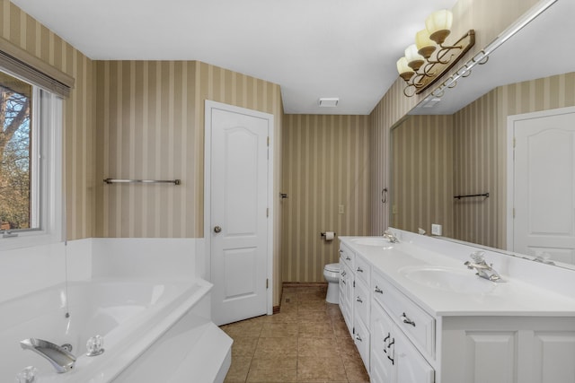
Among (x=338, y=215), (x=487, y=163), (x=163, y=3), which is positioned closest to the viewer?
(x=487, y=163)

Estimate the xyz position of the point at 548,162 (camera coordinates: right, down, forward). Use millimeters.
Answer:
(1014, -112, 1103)

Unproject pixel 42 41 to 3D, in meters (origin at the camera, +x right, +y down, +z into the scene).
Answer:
(-1.68, -1.03, 1.95)

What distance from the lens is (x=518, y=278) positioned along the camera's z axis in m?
1.24

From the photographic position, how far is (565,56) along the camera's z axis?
1035 mm

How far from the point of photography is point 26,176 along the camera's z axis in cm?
196

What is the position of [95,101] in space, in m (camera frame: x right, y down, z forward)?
(-1.64, -0.77, 2.43)

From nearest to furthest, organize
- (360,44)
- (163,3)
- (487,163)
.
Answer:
1. (487,163)
2. (163,3)
3. (360,44)

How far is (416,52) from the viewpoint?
1903mm

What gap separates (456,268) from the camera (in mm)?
1507

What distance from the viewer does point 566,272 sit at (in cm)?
105

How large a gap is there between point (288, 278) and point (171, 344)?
8.02ft

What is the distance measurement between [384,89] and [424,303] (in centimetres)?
249

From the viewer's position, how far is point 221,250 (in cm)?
259

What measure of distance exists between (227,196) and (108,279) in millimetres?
1138

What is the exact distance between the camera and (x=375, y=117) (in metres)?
3.57

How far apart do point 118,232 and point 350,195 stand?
8.91 feet

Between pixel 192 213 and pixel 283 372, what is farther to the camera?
pixel 192 213

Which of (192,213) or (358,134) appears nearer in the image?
(192,213)

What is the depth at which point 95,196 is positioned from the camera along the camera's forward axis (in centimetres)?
243

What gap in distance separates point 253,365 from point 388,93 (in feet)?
9.13

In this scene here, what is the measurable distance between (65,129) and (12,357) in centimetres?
151

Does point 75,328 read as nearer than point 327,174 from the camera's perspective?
Yes
